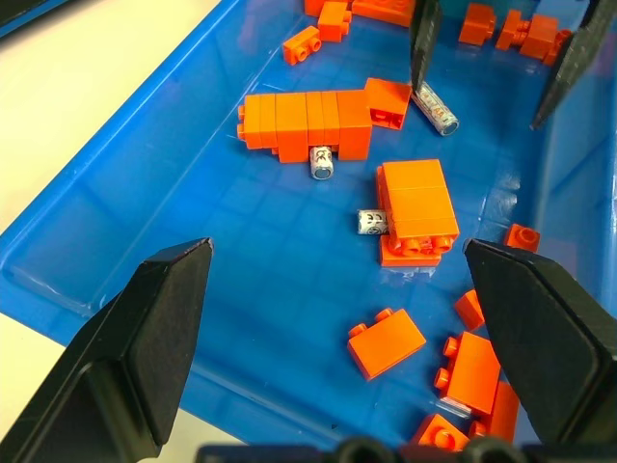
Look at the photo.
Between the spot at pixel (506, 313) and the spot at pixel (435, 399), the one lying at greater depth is the spot at pixel (435, 399).
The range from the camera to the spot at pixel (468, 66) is 11 inches.
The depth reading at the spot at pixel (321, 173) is 9 inches.
